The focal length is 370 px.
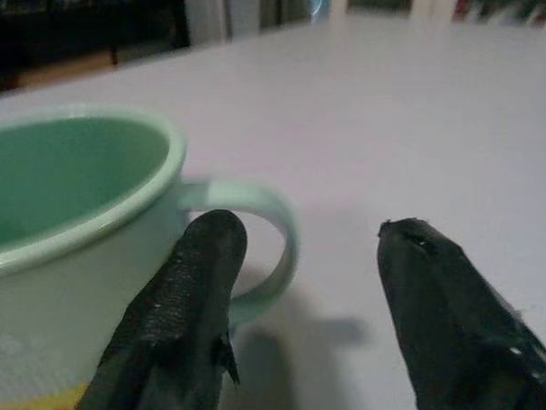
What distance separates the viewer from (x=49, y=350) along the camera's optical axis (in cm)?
8.8

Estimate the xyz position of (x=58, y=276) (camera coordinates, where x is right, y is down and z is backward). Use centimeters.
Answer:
(-4.5, 1.5, -7.7)

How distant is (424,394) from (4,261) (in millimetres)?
87

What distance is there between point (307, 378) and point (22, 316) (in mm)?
95

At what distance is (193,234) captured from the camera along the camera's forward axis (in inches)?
3.26

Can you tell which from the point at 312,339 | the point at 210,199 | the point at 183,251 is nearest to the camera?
the point at 183,251

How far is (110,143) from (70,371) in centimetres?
7.3

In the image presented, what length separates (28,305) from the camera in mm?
79

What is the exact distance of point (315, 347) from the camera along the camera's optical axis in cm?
14.4

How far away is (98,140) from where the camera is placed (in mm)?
130

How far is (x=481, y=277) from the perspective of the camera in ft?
0.224

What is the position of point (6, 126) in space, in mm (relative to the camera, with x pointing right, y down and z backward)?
(-95, -28, -133)

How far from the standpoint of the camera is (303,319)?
0.506 ft

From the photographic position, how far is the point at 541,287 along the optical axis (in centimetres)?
16.1

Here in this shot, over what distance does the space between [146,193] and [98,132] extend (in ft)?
0.187

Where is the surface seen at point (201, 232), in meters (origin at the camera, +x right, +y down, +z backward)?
(-0.016, 0.006, -0.083)

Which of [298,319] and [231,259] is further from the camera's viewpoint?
[298,319]

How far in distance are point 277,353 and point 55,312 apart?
0.086 meters

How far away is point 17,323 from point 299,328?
0.100m

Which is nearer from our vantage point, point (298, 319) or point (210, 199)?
point (210, 199)

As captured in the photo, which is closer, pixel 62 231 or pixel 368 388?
pixel 62 231

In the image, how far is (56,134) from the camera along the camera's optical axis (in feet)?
0.437

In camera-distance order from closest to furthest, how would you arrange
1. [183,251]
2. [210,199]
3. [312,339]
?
[183,251] < [210,199] < [312,339]
